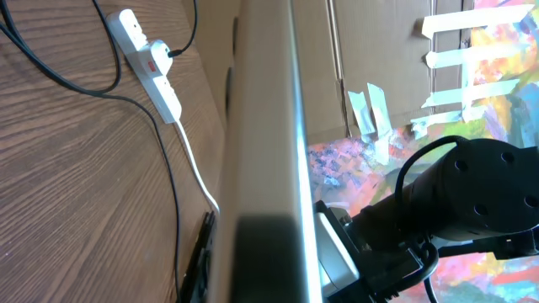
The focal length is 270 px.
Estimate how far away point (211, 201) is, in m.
0.683
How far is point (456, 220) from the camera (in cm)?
16.4
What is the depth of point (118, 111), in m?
0.401
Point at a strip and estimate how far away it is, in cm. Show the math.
Location: (468, 93)
Edge pixels: (425, 102), (513, 87)
Size in the image = √((513 − 425)² + (102 − 87)²) = 89 px
True size ≈ 31.2 cm
Distance = focal length × true size / size in the image = 270 × 31.2 / 89 = 94.7 cm
